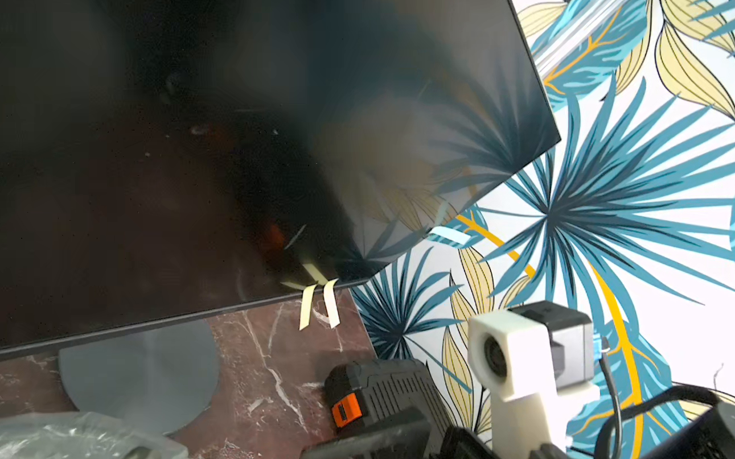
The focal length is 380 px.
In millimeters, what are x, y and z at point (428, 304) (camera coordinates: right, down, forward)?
(139, 166, 899)

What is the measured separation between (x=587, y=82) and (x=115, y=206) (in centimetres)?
85.7

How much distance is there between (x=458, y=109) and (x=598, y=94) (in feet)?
2.06

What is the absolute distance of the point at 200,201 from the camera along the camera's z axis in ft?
0.71

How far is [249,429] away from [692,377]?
0.67 meters

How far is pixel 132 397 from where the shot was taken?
433mm

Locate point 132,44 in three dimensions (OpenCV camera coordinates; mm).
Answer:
(-78, -57, 124)

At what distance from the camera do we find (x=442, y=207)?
511mm

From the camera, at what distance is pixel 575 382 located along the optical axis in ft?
0.57

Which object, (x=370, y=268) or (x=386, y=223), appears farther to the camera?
(x=370, y=268)

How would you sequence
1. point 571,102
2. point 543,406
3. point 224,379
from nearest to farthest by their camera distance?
point 543,406, point 224,379, point 571,102

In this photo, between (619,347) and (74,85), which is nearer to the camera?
(74,85)

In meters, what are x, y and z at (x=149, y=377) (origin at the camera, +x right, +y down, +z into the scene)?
(-0.276, 0.176, 0.459)

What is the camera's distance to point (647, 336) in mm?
649

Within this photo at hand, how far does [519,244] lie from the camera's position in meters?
0.80

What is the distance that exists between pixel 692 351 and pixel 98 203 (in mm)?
786

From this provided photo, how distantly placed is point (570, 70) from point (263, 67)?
2.713 feet

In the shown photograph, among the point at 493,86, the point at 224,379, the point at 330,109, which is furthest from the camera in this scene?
the point at 224,379

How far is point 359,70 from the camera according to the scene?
0.643 ft

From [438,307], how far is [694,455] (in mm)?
700

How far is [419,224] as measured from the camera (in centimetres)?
52.0

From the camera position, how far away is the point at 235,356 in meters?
0.59

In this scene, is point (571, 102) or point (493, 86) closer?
point (493, 86)
